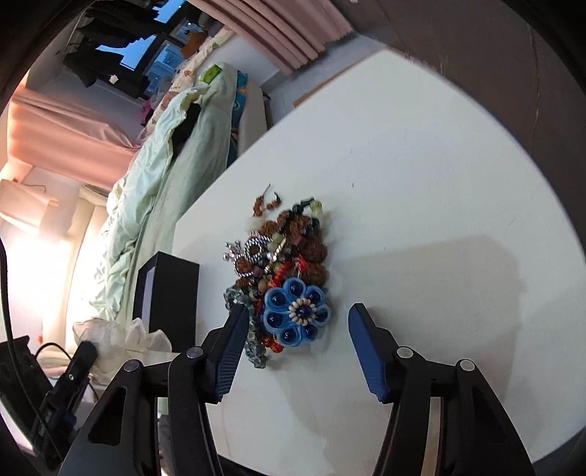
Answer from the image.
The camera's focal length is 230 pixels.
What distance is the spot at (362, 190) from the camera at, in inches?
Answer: 5.6
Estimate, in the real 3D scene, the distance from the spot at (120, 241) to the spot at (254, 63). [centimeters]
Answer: 142.5
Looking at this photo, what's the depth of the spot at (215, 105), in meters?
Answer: 0.706
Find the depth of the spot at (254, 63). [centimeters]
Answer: 116.3
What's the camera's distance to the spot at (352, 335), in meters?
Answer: 0.104
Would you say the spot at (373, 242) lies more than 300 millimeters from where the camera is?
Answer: Nope.
